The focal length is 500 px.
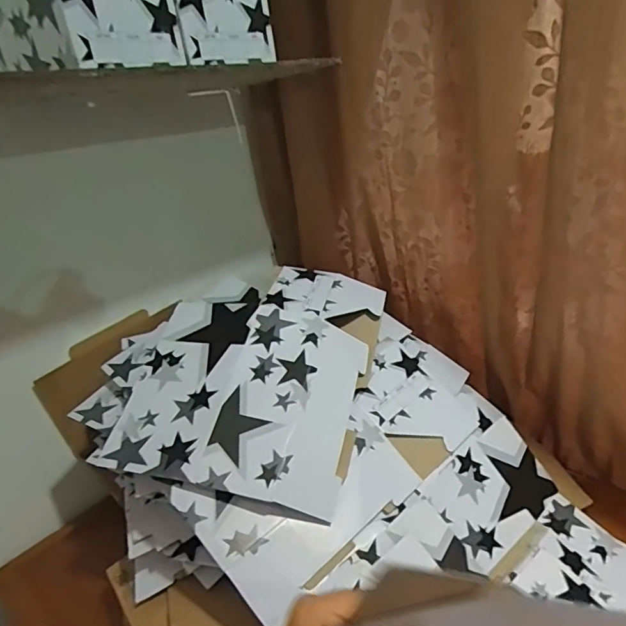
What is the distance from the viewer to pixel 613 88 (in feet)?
1.746

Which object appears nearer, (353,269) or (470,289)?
(470,289)

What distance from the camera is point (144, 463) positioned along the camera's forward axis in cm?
62.9

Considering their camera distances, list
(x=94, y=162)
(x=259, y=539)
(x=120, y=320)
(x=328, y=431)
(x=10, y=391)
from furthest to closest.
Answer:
(x=120, y=320) → (x=10, y=391) → (x=94, y=162) → (x=328, y=431) → (x=259, y=539)

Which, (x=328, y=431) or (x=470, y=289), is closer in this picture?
(x=328, y=431)

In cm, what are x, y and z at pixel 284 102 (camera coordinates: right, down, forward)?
(-4.9, -36.9, 92.0)

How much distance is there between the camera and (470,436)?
0.738m

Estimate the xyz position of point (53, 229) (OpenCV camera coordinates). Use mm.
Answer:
(-355, -112, 711)

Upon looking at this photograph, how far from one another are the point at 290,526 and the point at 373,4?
70.1 centimetres

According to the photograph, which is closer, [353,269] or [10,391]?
[10,391]

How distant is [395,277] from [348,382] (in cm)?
31.6

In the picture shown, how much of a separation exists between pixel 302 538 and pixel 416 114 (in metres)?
0.615

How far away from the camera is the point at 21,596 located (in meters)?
0.802

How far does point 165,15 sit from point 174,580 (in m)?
0.707

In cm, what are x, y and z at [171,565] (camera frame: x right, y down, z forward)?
(-19.0, 34.3, 65.9)

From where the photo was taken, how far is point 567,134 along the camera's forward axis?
60.8 cm

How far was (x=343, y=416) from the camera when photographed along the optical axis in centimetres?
68.2

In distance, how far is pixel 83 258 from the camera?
31.47 inches

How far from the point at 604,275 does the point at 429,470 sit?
13.54 inches

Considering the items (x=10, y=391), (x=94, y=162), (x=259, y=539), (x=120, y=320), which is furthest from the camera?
(x=120, y=320)

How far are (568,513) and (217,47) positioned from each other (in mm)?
824

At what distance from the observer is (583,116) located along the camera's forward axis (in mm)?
576

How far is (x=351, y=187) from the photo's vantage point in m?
0.921
